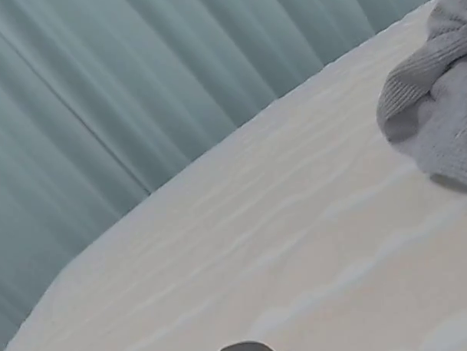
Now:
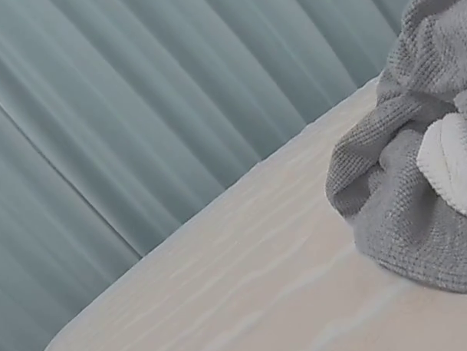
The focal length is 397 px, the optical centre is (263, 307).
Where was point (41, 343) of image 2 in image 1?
[44, 282]
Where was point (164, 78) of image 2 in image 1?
[178, 12]
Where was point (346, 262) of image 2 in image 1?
[401, 182]
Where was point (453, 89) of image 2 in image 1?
out of view
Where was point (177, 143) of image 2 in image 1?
[189, 79]
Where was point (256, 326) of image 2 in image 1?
[309, 241]
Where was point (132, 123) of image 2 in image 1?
[143, 57]
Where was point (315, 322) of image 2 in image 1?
[377, 234]
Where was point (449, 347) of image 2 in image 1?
out of view
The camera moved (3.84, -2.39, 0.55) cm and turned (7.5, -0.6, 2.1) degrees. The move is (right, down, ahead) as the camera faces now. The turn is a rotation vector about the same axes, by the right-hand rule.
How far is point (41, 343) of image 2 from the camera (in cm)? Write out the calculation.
Match in image 1: (44, 282)
Lens distortion: too large to triangulate
Depth ≈ 176.7 cm
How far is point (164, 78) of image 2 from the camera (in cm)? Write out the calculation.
Match in image 1: (178, 12)
Lens distortion: too large to triangulate
Depth ≈ 119.3 cm
